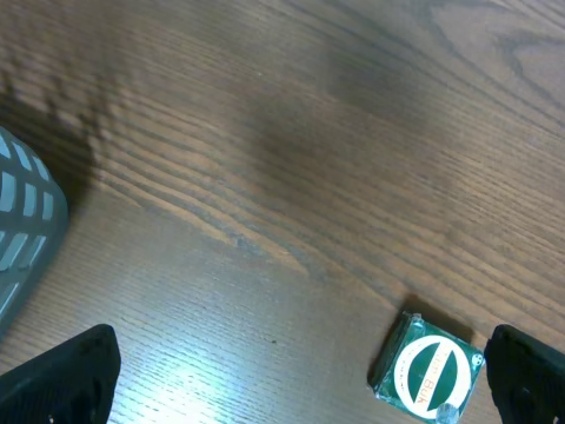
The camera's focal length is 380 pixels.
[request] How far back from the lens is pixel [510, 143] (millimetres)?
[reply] 318 millimetres
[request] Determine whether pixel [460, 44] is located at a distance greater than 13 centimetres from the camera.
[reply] yep
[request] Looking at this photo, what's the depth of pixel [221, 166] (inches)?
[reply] 11.9 inches
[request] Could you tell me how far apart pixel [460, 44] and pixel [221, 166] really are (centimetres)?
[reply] 23.5 centimetres
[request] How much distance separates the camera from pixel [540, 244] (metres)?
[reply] 0.306 metres
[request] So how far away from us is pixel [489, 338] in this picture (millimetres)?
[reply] 293 millimetres
